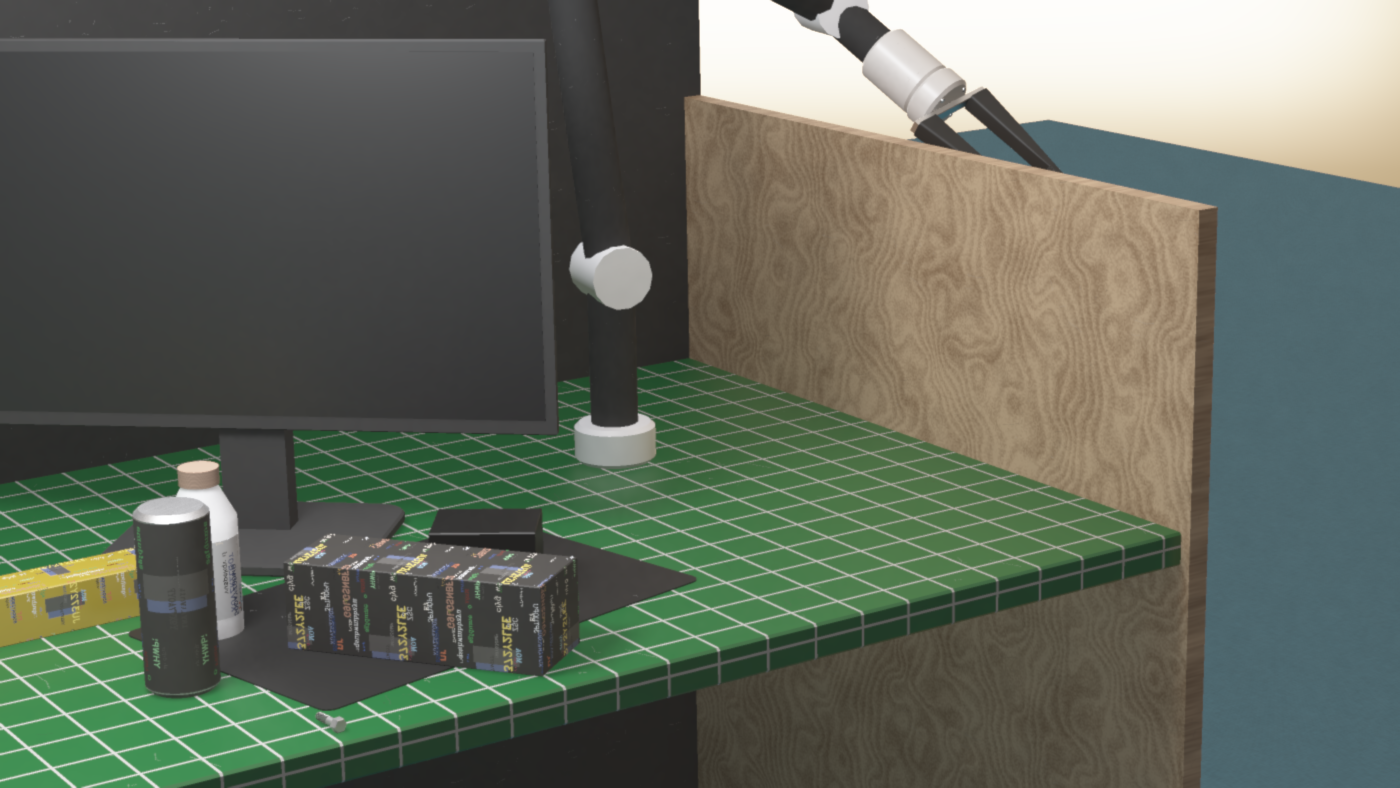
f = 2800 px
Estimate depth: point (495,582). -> That's 198 centimeters.
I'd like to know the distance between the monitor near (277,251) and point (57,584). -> Best guess: 32 centimeters.
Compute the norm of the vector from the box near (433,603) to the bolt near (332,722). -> Best guess: 14 centimeters.
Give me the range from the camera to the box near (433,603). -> It's 200 centimeters away.
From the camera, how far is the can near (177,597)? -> I'd estimate 194 centimeters.
